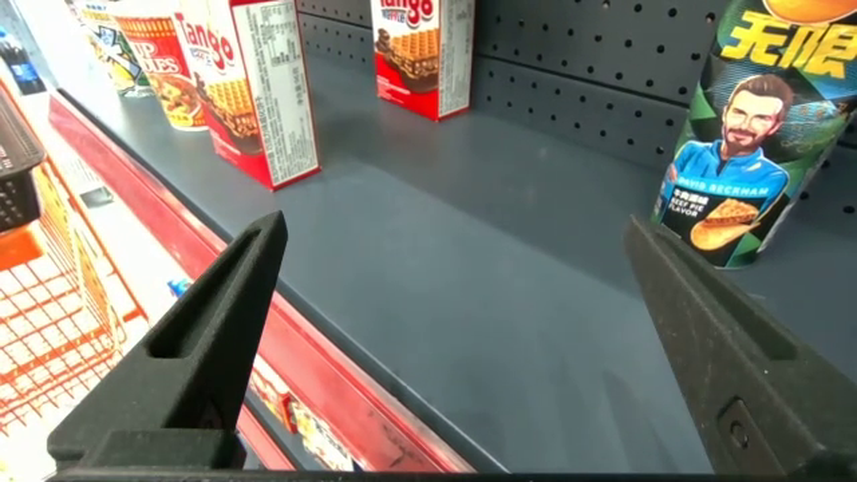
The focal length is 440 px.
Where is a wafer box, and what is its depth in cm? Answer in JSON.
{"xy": [423, 27], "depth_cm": 32.6}
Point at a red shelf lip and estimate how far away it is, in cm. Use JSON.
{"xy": [391, 442], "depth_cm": 17.0}
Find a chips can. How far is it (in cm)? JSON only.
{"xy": [774, 101], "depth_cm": 17.6}
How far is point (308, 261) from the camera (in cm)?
22.9
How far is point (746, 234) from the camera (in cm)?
21.2
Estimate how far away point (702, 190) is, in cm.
20.6
